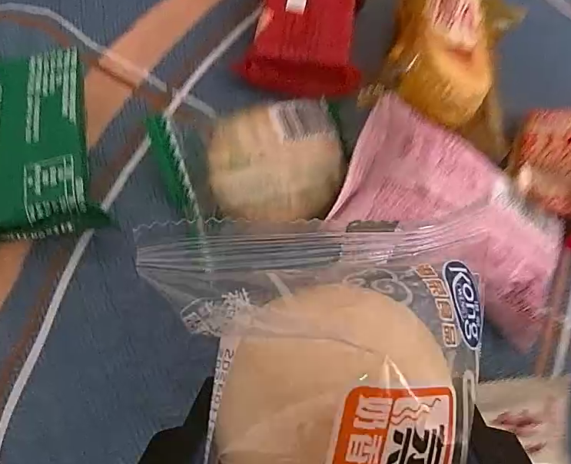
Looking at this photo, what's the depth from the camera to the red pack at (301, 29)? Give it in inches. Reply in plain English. From the viewpoint of this photo, the red pack at (301, 29) is 7.2 inches away.
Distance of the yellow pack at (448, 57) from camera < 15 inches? yes
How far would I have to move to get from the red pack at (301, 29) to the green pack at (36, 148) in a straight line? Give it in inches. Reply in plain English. Between the red pack at (301, 29) and the green pack at (36, 148), the distance is 4.4 inches.
